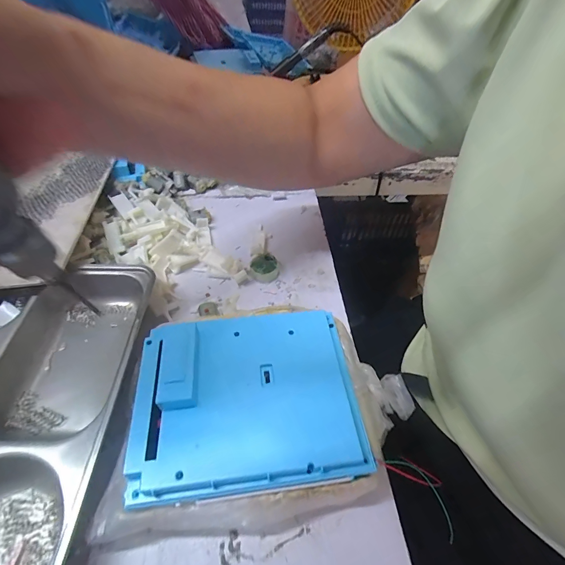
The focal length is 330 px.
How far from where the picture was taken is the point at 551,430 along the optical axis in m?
0.17

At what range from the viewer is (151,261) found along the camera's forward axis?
378mm

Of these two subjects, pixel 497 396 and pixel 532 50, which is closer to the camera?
pixel 532 50

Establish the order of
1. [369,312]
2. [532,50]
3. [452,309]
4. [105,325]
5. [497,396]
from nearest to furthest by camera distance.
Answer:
[532,50]
[497,396]
[452,309]
[105,325]
[369,312]

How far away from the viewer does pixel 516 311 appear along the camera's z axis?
193 mm

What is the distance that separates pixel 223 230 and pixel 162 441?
0.938ft

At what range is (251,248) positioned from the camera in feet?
1.35

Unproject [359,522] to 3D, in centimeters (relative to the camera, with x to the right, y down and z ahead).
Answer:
(5.6, 17.4, 23.7)

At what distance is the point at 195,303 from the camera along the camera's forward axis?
0.35 meters

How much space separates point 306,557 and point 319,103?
346 millimetres

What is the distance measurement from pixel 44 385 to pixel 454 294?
0.34m

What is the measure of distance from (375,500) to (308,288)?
0.686 feet

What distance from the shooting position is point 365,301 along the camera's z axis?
3.535 feet

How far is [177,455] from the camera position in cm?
20.8

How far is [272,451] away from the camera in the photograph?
0.21 m

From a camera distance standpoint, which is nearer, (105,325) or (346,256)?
(105,325)

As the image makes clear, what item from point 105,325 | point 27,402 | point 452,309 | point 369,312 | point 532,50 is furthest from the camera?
point 369,312

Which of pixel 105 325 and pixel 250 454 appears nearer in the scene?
pixel 250 454

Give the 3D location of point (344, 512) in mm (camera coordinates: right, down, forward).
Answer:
(45, 169, 240)

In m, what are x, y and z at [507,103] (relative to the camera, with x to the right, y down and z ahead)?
(0.129, -0.103, 0.188)

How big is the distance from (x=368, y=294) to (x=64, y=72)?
1014 mm

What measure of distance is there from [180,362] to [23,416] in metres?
0.15

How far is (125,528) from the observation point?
0.672 ft
